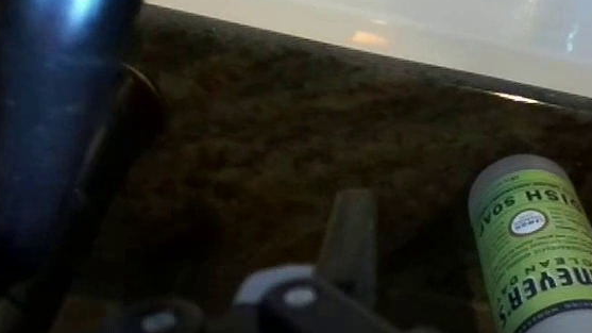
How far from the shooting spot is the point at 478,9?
1.583ft

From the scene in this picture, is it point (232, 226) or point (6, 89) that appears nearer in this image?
point (6, 89)

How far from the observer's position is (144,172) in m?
0.456

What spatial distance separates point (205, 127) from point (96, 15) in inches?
12.13

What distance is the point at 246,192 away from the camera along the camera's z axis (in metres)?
0.460

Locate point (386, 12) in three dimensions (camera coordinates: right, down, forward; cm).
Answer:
(5.3, -9.0, 45.1)

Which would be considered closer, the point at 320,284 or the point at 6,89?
the point at 320,284

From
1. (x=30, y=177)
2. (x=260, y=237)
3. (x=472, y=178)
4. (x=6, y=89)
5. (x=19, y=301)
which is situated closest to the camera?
(x=6, y=89)

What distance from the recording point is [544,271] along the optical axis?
346mm

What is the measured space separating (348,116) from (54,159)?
0.255 meters

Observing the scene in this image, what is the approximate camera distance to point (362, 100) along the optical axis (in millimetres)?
425

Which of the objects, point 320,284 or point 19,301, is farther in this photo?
point 19,301

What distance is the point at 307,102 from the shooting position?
16.85 inches

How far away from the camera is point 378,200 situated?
1.504 ft

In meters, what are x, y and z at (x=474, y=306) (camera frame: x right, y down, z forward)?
(0.113, 0.090, 0.487)

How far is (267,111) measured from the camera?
0.432m

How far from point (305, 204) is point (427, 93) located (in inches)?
3.93

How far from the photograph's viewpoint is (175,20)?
16.30 inches

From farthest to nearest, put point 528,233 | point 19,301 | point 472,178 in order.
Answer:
1. point 472,178
2. point 528,233
3. point 19,301

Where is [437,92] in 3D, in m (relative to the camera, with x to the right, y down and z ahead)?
(0.077, -0.041, 0.419)

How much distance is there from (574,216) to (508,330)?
79 mm

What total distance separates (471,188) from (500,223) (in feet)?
0.192

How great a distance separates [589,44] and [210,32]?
23.4 centimetres
